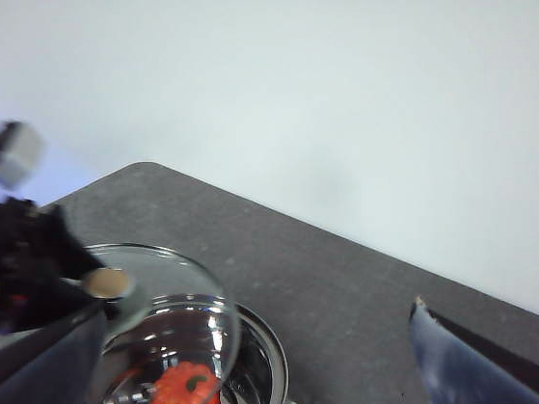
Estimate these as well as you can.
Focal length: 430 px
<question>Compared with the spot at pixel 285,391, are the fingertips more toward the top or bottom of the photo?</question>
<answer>Top</answer>
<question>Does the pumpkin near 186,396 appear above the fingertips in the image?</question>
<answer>No</answer>
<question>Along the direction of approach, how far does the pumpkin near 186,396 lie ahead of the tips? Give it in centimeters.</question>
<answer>27.1 cm</answer>
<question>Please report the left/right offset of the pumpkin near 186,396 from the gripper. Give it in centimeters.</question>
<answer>Left by 8.0 cm</answer>
